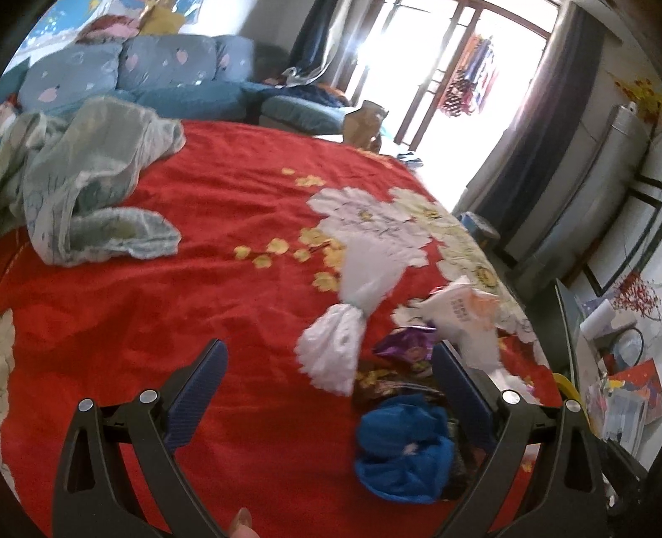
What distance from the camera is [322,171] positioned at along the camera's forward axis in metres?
0.387

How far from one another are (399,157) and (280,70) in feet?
6.443

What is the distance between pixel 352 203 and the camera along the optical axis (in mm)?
336

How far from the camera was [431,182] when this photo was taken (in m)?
1.185

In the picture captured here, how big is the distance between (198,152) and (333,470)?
15.82 inches

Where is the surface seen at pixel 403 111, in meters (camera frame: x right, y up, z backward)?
(0.693, 1.522, -2.077)

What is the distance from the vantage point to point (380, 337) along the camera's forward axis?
19.5cm

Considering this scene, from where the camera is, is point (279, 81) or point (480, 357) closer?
point (480, 357)

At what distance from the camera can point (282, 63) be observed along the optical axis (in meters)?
2.102

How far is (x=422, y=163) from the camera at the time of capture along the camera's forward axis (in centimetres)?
113.4

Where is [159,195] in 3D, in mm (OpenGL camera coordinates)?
(-181, 78, -220)

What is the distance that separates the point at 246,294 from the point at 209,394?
10.0cm

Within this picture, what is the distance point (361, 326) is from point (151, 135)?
327mm

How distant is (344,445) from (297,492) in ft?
0.135

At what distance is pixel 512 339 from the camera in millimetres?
250

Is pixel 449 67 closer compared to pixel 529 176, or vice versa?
pixel 529 176

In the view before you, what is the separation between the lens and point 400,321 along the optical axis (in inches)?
8.43

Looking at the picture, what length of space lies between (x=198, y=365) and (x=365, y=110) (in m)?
0.994

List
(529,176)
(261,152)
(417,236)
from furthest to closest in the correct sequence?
(529,176) > (261,152) > (417,236)

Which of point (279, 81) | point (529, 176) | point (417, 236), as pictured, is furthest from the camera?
point (279, 81)

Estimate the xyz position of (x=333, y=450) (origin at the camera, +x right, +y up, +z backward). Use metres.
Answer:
(0.001, -0.103, -0.121)

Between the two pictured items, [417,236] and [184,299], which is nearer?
[184,299]

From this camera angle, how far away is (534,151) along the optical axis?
1.291 metres
